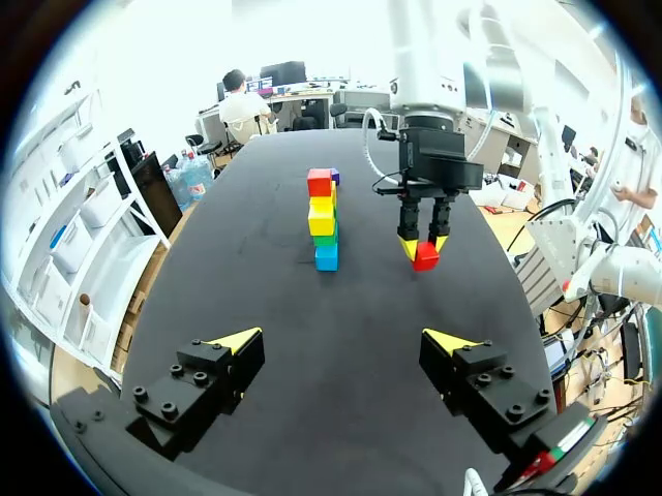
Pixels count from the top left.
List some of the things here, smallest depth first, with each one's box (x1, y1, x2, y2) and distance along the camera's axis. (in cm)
1. yellow cube: [308, 204, 335, 236], 27.3 cm
2. green cube: [312, 221, 338, 247], 30.1 cm
3. blue cube: [314, 243, 338, 272], 30.9 cm
4. white plastic bin: [499, 174, 535, 210], 167.0 cm
5. office chair: [185, 134, 222, 155], 167.3 cm
6. plastic water bottle: [183, 152, 213, 200], 168.6 cm
7. black computer monitor: [260, 61, 307, 86], 203.3 cm

